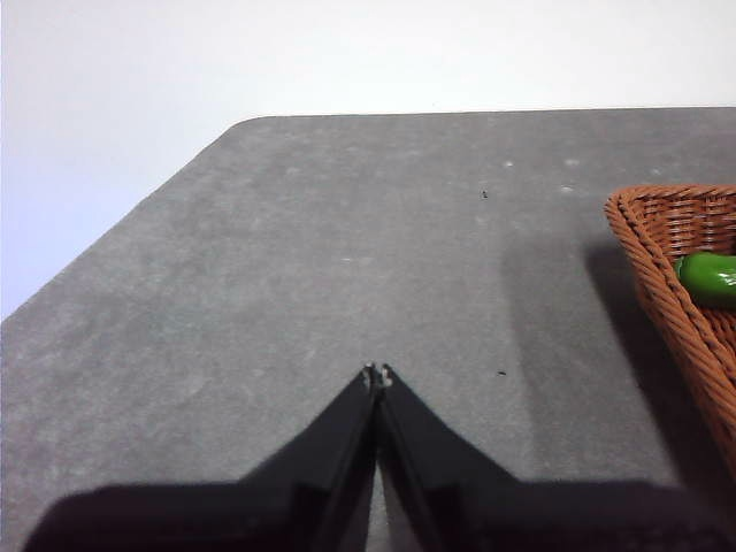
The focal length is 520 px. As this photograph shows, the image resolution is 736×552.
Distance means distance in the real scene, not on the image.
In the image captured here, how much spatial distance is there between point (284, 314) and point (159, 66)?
1.820ft

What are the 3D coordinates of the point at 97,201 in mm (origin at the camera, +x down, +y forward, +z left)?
(-121, 849, 452)

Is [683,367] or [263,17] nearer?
[683,367]

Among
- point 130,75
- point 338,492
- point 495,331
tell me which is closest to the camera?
point 338,492

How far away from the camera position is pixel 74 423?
0.285m

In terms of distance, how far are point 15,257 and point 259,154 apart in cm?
54.8

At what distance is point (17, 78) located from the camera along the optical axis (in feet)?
2.494

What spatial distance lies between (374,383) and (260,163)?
1.778ft

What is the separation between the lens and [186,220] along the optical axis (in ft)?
1.624

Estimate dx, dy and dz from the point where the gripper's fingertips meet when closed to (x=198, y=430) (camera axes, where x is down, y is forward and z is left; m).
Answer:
(0.054, 0.144, 0.094)

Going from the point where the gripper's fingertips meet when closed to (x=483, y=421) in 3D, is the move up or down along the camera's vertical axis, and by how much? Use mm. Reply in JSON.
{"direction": "down", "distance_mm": 48}

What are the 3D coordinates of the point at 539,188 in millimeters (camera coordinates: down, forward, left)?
(-87, 512, -160)

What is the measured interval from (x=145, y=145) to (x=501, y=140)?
0.530 m

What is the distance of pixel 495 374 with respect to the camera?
0.984 feet

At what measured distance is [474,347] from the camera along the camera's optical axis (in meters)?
0.319

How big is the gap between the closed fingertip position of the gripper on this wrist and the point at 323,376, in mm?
179

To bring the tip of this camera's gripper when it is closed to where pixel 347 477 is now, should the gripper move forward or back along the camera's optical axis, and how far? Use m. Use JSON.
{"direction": "back", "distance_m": 0.047}

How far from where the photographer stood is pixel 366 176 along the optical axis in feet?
1.849

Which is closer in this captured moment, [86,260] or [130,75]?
[86,260]

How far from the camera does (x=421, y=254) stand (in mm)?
417

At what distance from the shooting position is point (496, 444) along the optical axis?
10.18 inches

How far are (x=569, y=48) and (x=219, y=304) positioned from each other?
1.899 feet

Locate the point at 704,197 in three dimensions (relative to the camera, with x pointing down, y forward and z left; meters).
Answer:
(-0.052, 0.344, -0.214)

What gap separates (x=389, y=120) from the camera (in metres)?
0.739

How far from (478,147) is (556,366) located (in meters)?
0.378

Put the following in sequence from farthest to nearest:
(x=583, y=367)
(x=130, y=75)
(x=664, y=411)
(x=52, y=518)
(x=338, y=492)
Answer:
(x=130, y=75) > (x=583, y=367) > (x=664, y=411) > (x=338, y=492) > (x=52, y=518)
